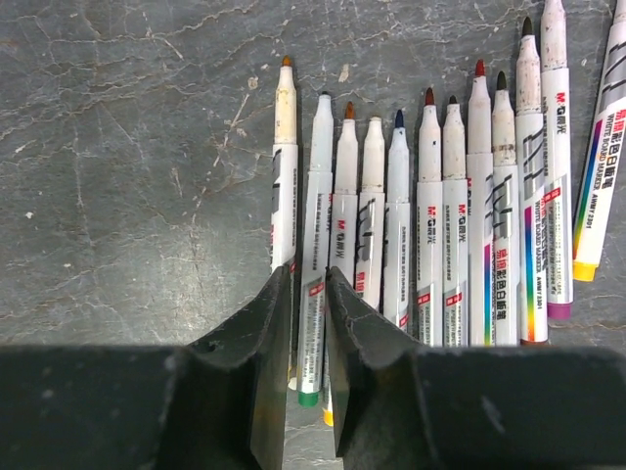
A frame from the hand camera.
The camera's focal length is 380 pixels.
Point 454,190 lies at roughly 149 mm from the camera.
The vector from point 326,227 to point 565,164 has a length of 97 mm.
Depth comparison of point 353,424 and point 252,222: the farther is point 252,222.
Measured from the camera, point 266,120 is 154 mm away.
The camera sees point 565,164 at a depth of 147 mm.
